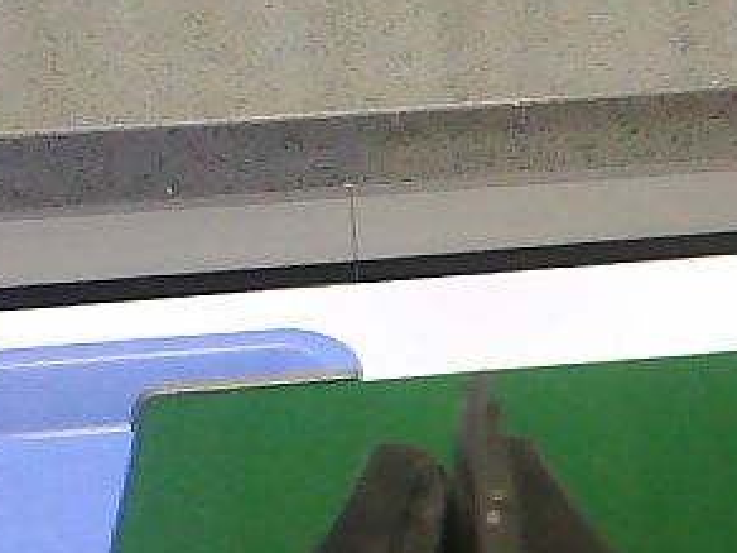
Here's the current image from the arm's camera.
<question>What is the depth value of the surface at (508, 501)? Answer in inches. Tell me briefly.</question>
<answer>The surface at (508, 501) appears at a camera distance of 3.8 in.</answer>
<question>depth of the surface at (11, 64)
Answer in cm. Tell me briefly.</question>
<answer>The camera sees the surface at (11, 64) at a depth of 64.1 cm.</answer>
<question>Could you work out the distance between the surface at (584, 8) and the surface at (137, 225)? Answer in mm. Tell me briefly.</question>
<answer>distance from the surface at (584, 8) to the surface at (137, 225) is roughly 264 mm</answer>
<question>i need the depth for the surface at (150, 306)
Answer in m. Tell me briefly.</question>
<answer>The camera is separated from the surface at (150, 306) by 0.608 m.</answer>
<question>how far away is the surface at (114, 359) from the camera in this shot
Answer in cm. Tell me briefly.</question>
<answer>The surface at (114, 359) appears at a camera distance of 51.9 cm.</answer>
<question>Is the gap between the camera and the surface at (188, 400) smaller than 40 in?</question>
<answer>yep</answer>
